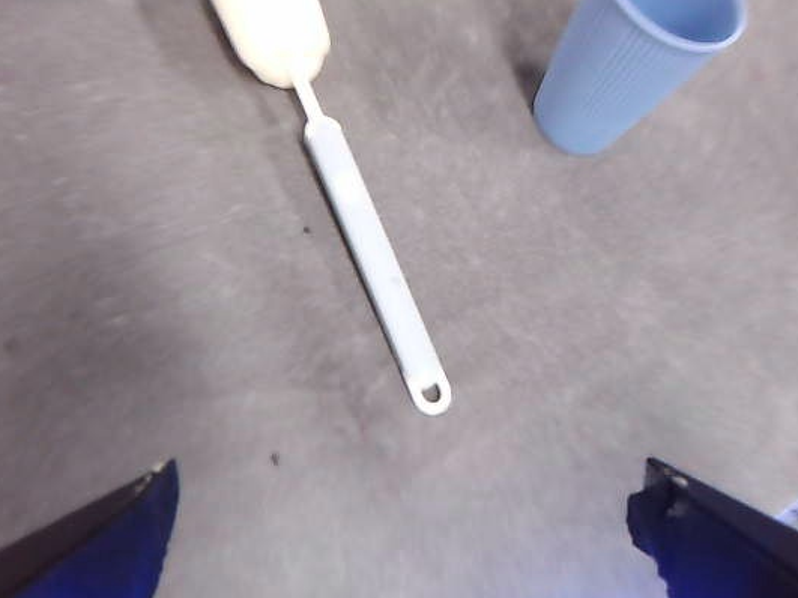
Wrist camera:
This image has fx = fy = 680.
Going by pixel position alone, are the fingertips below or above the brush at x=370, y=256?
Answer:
In the picture, the fingertips are below the brush at x=370, y=256.
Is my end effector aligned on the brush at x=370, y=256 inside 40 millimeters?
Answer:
Yes.
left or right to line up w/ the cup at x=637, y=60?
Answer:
Right, as far as I can tell.
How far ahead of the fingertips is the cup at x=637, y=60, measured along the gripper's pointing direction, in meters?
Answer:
Still 0.260 meters.
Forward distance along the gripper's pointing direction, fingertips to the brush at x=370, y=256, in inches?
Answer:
8.8 inches.
